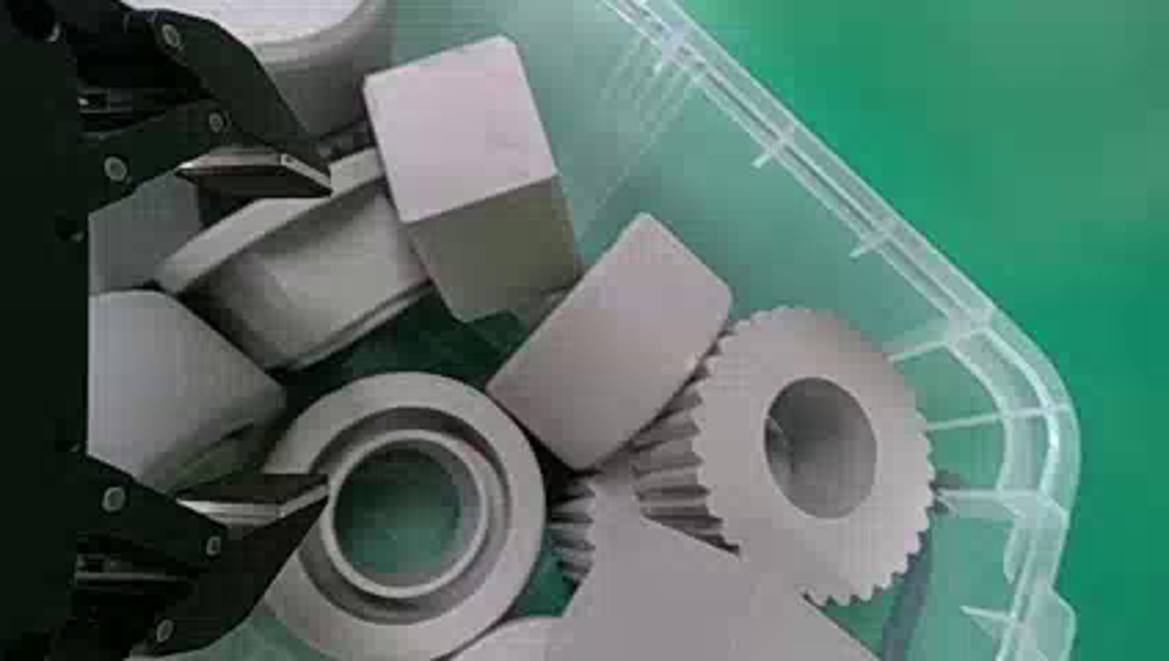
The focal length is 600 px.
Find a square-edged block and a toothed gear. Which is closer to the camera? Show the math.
Square-edged block: pixel (472, 174), depth ≈ 17.8 cm
Toothed gear: pixel (792, 367), depth ≈ 21.5 cm
Comparison: 17.8 < 21.5
Closer to the camera: square-edged block
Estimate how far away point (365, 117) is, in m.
0.234
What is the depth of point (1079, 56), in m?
0.554
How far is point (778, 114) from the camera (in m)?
0.198
